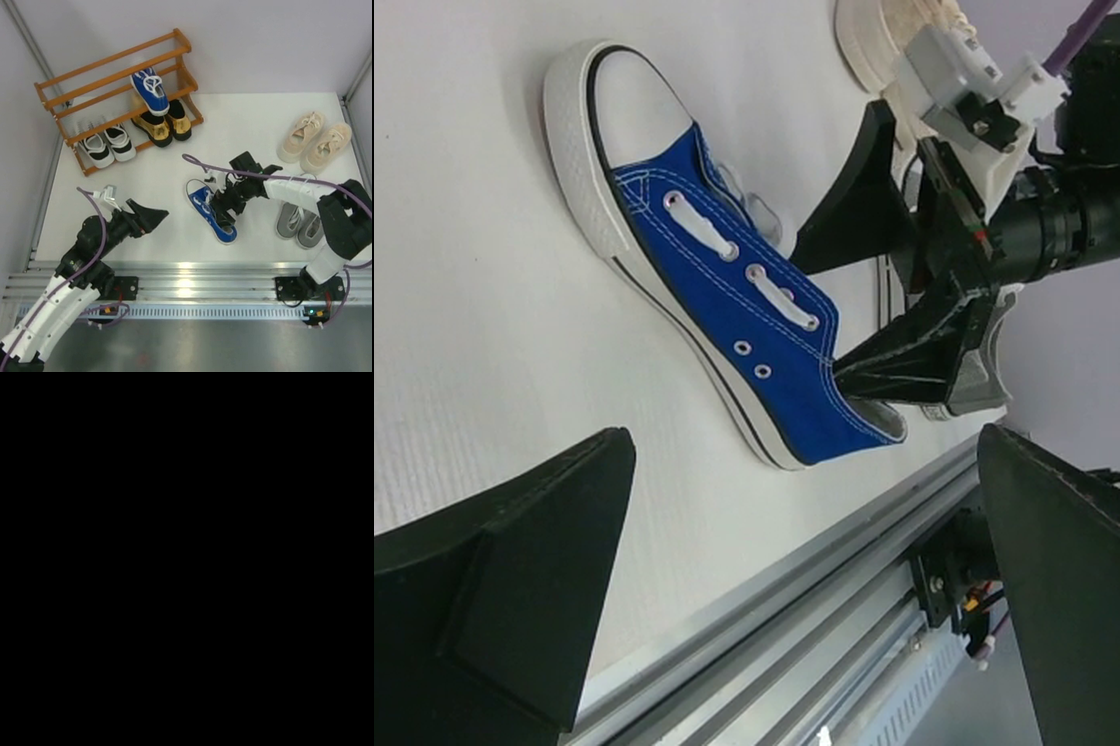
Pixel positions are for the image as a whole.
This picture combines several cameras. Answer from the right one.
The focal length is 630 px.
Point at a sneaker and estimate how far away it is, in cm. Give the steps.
Position in the image: (712, 296)
Edges: (552, 62), (847, 454)
Apparent size = √((847 − 552)² + (454 − 62)²) = 491 px
True size ≈ 24.1 cm
Distance from the camera = focal length × true size / apparent size = 630 × 24.1 / 491 = 30.9 cm
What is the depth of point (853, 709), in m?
0.401
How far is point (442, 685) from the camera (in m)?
0.074
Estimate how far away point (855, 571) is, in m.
0.442
